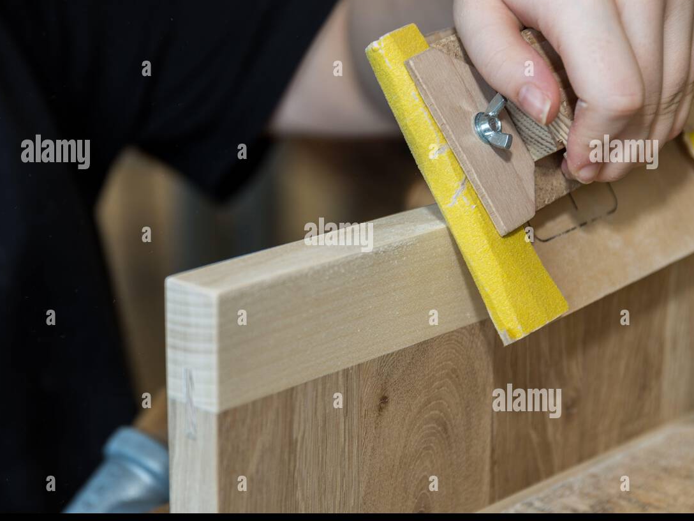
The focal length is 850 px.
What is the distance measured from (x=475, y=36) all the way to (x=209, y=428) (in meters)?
0.22

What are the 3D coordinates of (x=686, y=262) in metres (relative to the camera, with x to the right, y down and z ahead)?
(0.23, 0.00, 0.57)

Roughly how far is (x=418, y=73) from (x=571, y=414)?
24cm

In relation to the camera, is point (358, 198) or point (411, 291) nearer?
point (411, 291)

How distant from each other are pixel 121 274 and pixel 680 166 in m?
1.73

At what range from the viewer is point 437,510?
46 cm

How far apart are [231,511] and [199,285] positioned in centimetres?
10

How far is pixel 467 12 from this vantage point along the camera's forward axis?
0.41 meters

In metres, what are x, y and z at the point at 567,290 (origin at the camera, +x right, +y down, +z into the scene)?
(0.11, 0.02, 0.44)

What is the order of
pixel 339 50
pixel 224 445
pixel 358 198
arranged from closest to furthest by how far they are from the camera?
pixel 224 445
pixel 339 50
pixel 358 198

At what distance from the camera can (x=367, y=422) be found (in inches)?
15.8

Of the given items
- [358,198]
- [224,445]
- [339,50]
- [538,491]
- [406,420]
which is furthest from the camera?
[358,198]

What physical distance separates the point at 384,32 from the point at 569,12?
0.34 m

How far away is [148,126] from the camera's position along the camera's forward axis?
34.6 inches

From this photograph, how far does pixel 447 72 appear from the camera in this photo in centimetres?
41

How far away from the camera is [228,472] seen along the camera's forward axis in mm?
353

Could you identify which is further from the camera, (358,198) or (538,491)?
(358,198)

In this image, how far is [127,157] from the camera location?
2115 mm

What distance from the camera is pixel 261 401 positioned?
354mm

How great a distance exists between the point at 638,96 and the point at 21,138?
0.53 meters

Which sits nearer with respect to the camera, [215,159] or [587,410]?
[587,410]

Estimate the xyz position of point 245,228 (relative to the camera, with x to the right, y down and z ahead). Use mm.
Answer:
(-214, -68, 1784)

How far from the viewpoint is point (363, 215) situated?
1.31 meters
